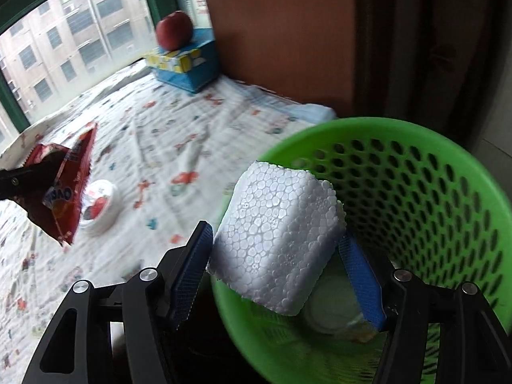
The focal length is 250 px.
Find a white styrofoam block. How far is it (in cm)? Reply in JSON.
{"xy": [281, 228], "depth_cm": 9.8}
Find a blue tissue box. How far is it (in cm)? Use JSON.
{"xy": [189, 67], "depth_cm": 42.9}
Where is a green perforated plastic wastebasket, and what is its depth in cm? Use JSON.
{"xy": [418, 201], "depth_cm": 27.0}
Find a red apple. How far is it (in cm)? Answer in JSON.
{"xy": [174, 31], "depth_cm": 42.6}
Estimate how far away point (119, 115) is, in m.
0.484
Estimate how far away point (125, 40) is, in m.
0.658
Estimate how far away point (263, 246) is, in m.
0.098
